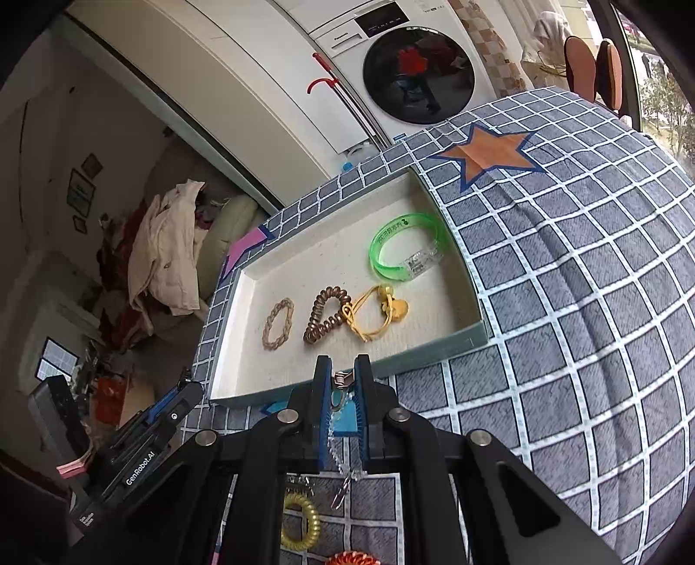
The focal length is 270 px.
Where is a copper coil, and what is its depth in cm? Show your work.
Pixel: (317, 328)
Endpoints: (320, 338), (337, 286)
Size in pixels = √((337 − 320)² + (338 − 286)²) = 55 px
Actual size ≈ 5.2 cm
Distance from the camera = focal length × actual size / size in pixels = 270 × 5.2 / 55 = 25.5 cm
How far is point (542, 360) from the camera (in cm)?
13.3
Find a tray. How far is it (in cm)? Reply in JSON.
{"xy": [442, 324], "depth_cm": 19.1}
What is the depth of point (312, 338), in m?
0.25
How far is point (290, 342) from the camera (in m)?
0.28
